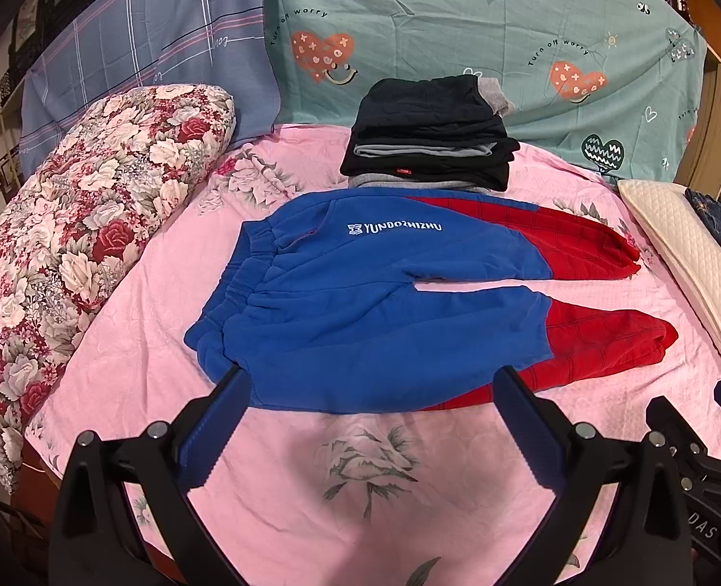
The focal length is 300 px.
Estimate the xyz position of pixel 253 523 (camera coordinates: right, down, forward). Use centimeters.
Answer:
(-8.5, 18.1, 16.9)

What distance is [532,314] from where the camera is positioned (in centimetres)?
28.8

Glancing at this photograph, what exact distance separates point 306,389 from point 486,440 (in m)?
0.17

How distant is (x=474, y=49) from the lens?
1.421 feet

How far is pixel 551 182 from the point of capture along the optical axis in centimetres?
51.1

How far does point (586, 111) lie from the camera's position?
1.494 feet

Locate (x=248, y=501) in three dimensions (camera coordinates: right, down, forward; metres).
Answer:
(-0.091, 0.168, 0.183)

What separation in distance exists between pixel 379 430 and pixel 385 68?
2.179 ft

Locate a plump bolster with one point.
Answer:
(85, 228)

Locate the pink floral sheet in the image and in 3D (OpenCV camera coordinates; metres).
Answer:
[321, 497], at (-0.031, 0.160, 0.189)

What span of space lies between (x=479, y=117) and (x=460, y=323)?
0.29m

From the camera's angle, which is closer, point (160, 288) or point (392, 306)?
point (392, 306)

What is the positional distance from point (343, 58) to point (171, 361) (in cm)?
65.3

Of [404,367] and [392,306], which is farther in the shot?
[392,306]

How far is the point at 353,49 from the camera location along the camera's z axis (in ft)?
1.56

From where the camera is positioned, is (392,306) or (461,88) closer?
(392,306)

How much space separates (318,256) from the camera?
1.128ft

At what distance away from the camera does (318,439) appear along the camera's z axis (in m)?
0.23

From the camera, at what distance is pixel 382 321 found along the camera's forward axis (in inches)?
11.79
